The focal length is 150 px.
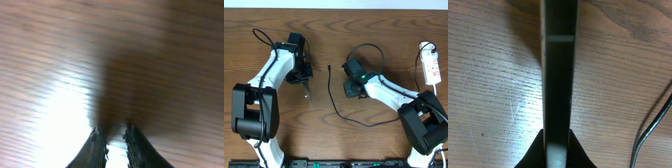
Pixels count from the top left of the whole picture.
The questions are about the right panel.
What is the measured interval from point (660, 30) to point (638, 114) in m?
0.079

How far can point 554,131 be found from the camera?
61 mm

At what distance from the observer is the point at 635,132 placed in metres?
0.164

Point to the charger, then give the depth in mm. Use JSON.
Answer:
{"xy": [668, 107], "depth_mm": 148}

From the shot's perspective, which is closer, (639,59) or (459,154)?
(639,59)

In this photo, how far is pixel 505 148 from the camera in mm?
153

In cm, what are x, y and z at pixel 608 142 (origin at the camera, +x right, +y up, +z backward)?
(5.3, -6.5, -16.7)

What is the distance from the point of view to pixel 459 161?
15.5 centimetres

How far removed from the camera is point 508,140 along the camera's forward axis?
149 mm

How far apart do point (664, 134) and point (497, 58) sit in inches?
7.46

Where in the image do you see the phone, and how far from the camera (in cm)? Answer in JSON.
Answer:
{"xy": [558, 70], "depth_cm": 5.2}

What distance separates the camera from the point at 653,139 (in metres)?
0.172

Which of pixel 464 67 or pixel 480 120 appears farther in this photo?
pixel 480 120

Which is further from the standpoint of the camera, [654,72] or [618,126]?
[618,126]

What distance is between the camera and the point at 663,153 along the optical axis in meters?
0.187

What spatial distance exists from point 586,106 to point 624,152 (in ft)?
0.283

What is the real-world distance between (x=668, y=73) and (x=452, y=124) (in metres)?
0.198

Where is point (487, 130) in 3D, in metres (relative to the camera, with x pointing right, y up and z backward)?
(-0.068, -0.044, -0.140)

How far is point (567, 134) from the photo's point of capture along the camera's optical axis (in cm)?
6.3
